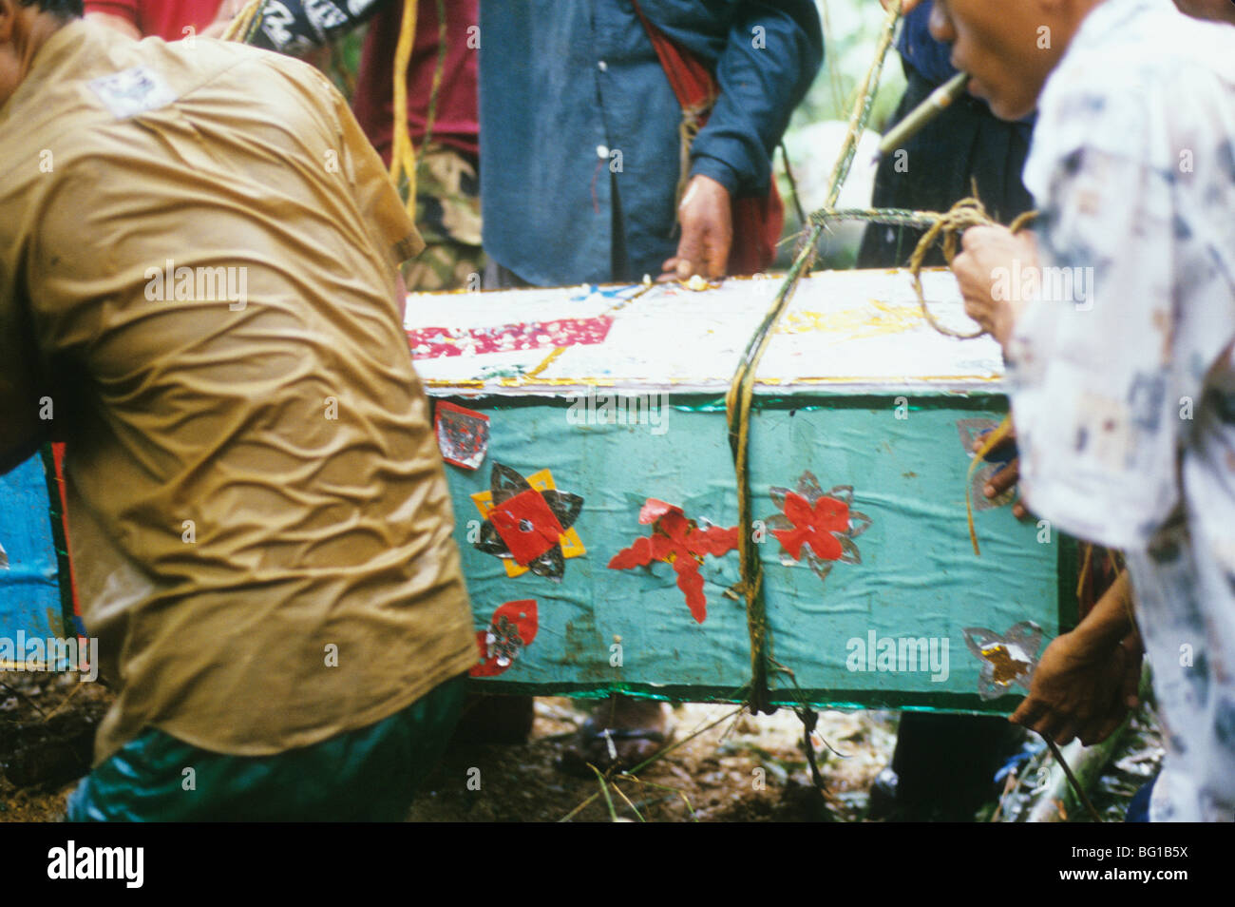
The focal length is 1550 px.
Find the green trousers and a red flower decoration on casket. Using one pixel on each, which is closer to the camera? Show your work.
Green trousers: at (275, 779), depth ≈ 146.6 cm
Red flower decoration on casket: at (677, 549), depth ≈ 182.0 cm
Compare the depths: 146.6 < 182.0
Closer: green trousers
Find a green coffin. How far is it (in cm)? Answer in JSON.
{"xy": [677, 473], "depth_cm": 180.8}
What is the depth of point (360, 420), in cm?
151.3
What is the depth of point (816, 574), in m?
1.779
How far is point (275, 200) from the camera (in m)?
1.510
